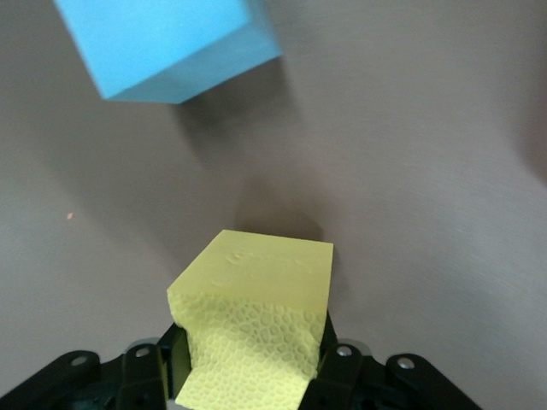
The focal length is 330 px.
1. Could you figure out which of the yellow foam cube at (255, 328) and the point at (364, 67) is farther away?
the point at (364, 67)
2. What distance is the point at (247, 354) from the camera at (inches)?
5.0 in
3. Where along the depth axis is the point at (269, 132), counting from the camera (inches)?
6.7 in
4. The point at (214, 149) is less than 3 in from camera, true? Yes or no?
no
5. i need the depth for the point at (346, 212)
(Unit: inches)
6.9 in
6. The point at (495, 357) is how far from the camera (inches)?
7.2 in
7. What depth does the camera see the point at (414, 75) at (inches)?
5.9 in
